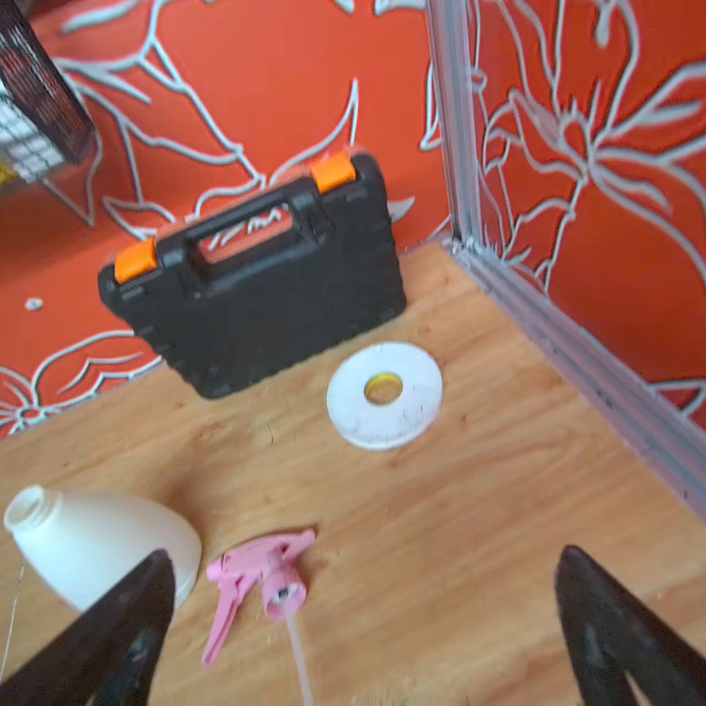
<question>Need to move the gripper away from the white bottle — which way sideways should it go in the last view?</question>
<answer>right</answer>
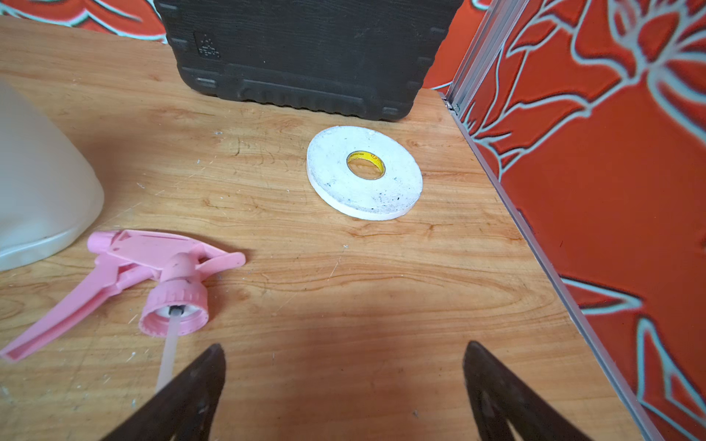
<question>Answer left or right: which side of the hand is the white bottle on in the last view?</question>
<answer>left</answer>
